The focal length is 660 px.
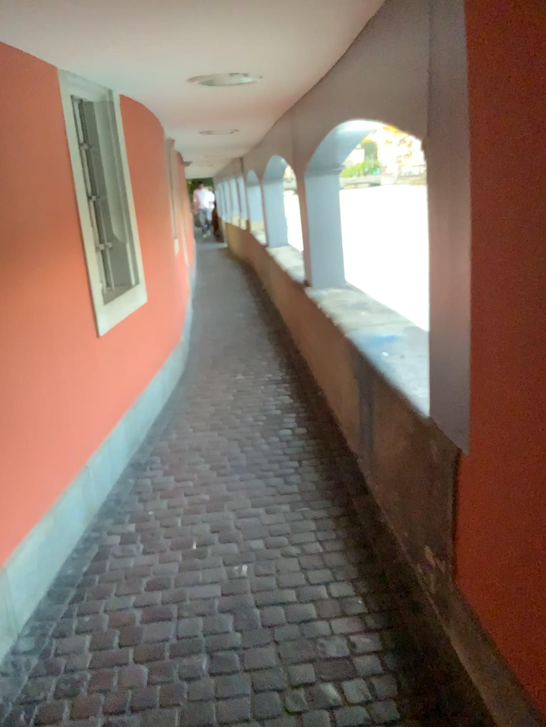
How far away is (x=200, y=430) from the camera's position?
3.99m

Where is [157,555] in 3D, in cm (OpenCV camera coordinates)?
(-46, 77, 265)

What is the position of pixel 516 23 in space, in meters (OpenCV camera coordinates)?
(0.47, -0.66, 1.28)

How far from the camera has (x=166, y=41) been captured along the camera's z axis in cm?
252

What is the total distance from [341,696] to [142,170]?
3508 mm

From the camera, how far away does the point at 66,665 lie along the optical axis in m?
2.07

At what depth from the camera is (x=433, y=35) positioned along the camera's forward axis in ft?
5.64

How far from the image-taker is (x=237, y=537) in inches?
108

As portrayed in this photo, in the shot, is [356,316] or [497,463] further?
[356,316]

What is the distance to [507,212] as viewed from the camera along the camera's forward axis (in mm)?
1403

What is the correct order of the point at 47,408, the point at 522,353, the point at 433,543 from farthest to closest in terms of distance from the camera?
the point at 47,408
the point at 433,543
the point at 522,353

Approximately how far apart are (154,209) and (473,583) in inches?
137

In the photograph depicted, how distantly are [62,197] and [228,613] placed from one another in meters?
1.88

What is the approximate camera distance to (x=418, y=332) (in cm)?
333

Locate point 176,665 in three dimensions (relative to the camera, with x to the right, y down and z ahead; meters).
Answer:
(-0.30, 0.93, 2.03)

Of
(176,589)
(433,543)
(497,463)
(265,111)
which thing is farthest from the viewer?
(265,111)

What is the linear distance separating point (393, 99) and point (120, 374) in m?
2.10

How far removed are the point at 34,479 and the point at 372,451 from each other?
4.58ft

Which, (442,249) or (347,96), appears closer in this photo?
(442,249)

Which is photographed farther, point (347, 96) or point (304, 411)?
point (304, 411)

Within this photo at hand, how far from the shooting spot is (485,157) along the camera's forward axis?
4.87 feet

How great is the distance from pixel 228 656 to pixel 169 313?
3.24m

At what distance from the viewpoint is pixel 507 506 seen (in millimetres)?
1552
